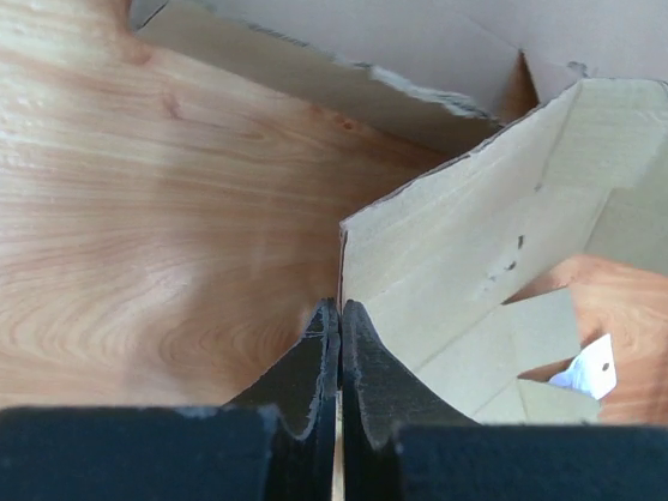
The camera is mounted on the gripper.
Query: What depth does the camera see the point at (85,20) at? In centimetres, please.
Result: Around 17.1 centimetres.
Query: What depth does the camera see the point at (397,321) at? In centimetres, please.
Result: Around 22.6 centimetres.
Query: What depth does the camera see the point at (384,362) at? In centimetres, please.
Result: Around 9.8 centimetres.
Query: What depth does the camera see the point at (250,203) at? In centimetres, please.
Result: Around 21.5 centimetres.
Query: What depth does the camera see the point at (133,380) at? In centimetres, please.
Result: Around 20.9 centimetres.
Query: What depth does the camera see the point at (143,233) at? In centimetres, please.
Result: Around 19.7 centimetres.
